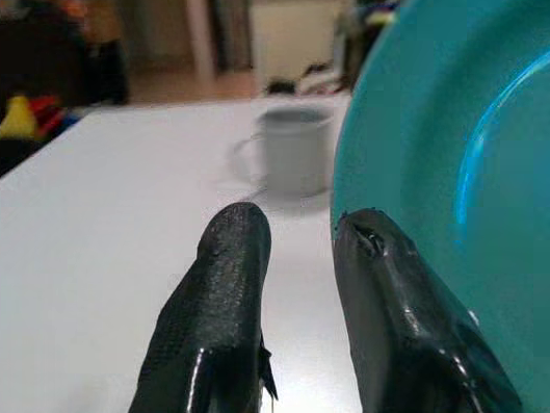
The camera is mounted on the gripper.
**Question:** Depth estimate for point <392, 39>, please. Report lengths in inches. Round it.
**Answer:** Around 5 inches

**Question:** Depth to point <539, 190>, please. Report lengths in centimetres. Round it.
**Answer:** Around 13 centimetres

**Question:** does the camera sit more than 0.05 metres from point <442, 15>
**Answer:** Yep

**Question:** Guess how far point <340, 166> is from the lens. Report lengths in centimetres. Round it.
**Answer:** Around 14 centimetres

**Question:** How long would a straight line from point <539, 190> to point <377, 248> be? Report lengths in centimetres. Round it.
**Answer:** Around 8 centimetres

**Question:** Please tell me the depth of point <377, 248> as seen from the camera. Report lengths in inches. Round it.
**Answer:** Around 3 inches

